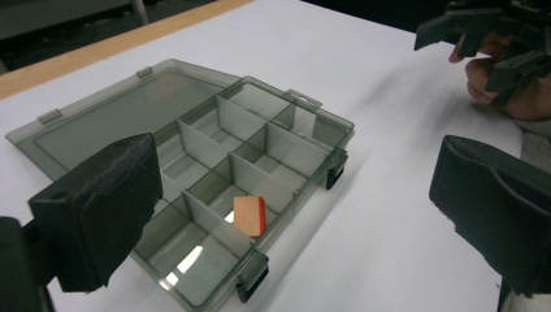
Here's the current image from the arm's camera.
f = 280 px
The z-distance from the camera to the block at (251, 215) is 217 mm.
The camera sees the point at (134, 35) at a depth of 484 mm.
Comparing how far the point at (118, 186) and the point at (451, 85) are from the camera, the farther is the point at (451, 85).
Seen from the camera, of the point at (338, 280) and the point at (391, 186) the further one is the point at (391, 186).
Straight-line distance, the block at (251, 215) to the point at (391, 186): 137 mm.
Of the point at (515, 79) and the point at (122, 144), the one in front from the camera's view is the point at (122, 144).
